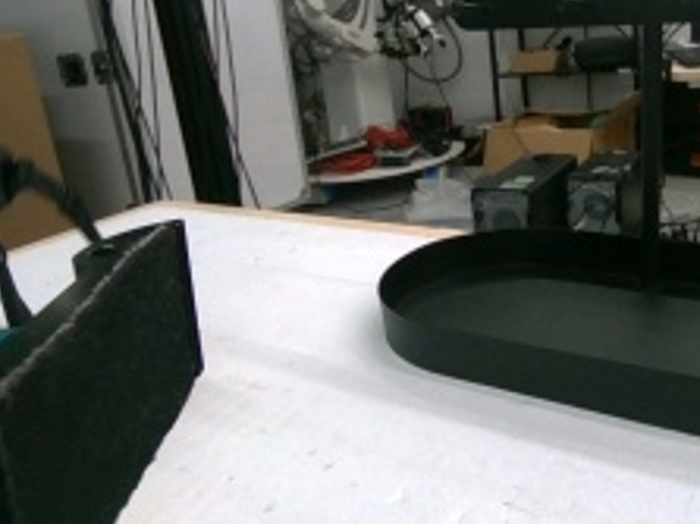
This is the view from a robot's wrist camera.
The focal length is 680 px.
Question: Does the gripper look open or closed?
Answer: Can't tell; only one side shows

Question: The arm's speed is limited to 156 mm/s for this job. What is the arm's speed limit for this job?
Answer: 156 mm/s

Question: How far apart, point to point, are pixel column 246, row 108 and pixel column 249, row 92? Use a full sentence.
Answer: The distance of pixel column 246, row 108 from pixel column 249, row 92 is about 0.06 metres.

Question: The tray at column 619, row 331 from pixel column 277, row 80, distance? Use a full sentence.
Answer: In the real scene, the tray at column 619, row 331 and pixel column 277, row 80 are separated by 2.40 metres, point to point.

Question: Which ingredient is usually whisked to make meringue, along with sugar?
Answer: Egg whites

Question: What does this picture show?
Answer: A white tabletop with a black, round-ended tray on the right and a dark gripper part on the left, with a cluttered workshop or lab behind.

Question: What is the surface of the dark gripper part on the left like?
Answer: It looks rough and fuzzy, with a pale, frayed line along its top edge.

